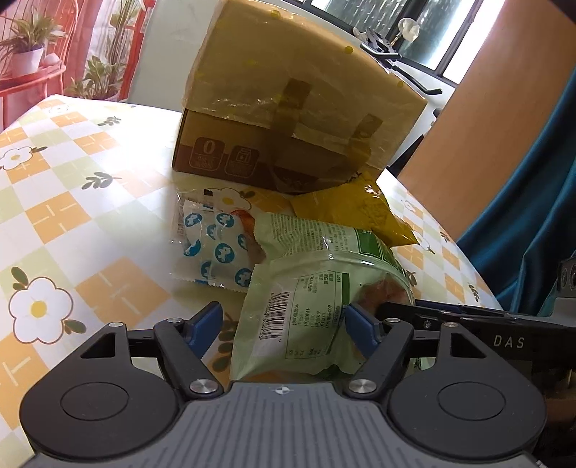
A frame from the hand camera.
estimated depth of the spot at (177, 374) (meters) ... 0.06
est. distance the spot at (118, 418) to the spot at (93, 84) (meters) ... 1.17
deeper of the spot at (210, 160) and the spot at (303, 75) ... spot at (210, 160)
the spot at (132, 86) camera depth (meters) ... 1.07
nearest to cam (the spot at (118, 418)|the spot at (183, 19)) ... spot at (118, 418)
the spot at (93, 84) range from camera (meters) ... 0.72
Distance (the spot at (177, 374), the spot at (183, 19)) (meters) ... 1.51
